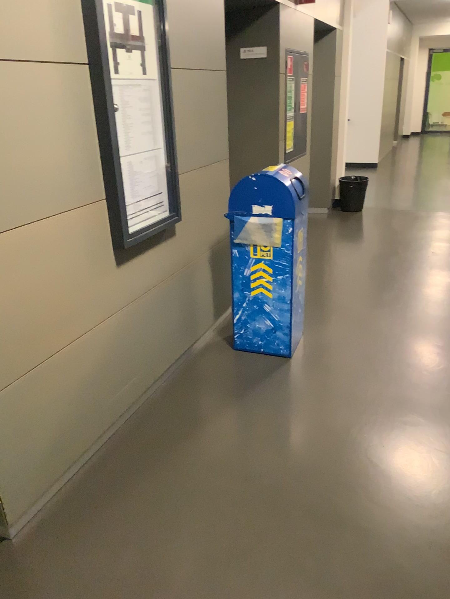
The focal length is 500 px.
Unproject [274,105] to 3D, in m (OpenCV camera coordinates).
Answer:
(0.41, -1.54, 4.07)

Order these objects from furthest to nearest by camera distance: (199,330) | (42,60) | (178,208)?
(199,330) → (178,208) → (42,60)

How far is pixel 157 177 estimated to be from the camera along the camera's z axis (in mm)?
2451

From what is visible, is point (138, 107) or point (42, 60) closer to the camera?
point (42, 60)

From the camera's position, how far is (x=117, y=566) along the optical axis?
168cm

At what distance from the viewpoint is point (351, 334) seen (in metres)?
3.21

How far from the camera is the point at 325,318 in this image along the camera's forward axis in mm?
3453

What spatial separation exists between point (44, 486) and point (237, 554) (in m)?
0.80

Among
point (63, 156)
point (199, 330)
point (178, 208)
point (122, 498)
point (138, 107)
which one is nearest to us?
point (63, 156)

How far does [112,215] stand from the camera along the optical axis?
211 centimetres

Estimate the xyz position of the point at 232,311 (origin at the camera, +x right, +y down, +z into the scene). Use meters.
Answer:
(0.05, 0.11, 3.09)

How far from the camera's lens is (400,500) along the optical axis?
1.90 meters

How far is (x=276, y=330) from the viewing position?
2.95 m

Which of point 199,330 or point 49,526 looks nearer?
point 49,526

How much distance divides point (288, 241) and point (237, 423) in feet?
3.46

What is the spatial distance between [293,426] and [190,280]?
1069 millimetres

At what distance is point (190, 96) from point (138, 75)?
0.54 metres

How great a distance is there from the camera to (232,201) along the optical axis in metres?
2.73

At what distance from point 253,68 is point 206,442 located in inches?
118

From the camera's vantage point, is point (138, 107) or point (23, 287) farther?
point (138, 107)

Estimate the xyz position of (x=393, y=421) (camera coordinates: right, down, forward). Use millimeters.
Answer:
(802, 607, 2355)

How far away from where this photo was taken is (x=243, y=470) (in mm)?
2088

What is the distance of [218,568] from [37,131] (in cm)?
159
